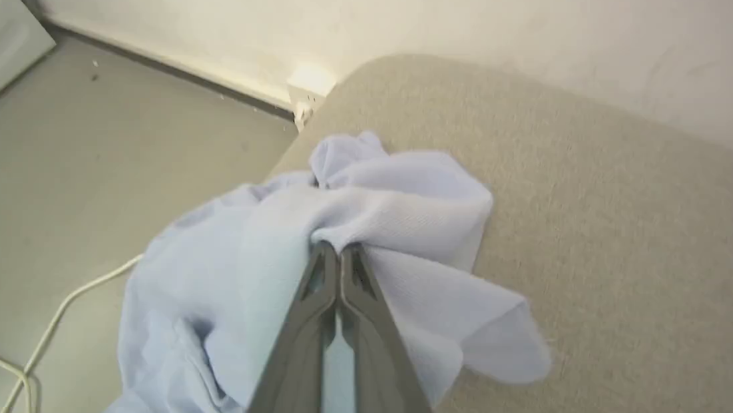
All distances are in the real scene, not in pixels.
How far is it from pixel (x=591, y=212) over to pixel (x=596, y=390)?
Roughly 12.5 cm
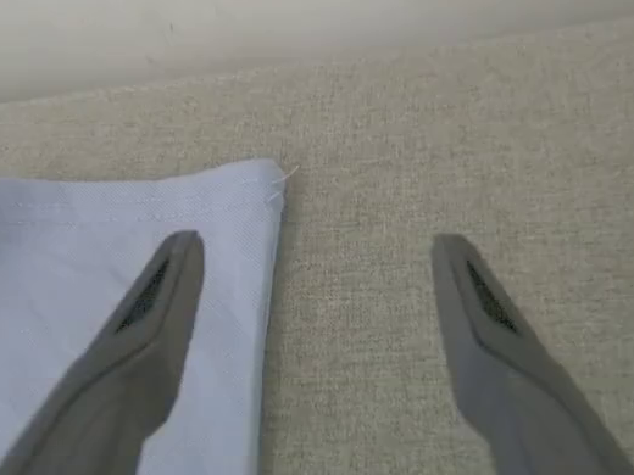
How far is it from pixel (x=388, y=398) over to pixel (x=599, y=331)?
Roughly 6.5 cm
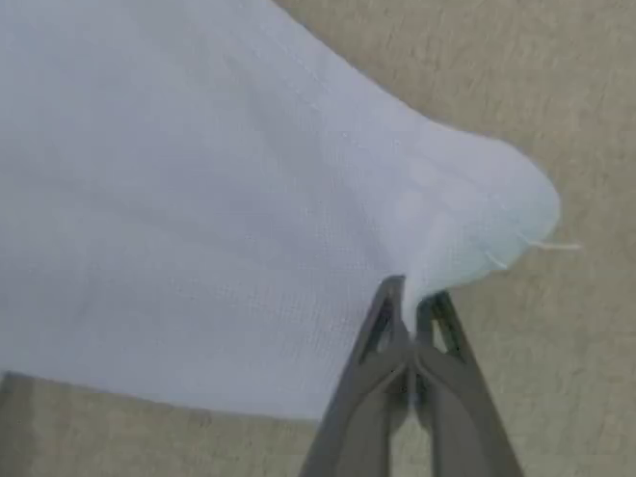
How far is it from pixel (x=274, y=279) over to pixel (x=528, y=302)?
Roughly 8.4 cm
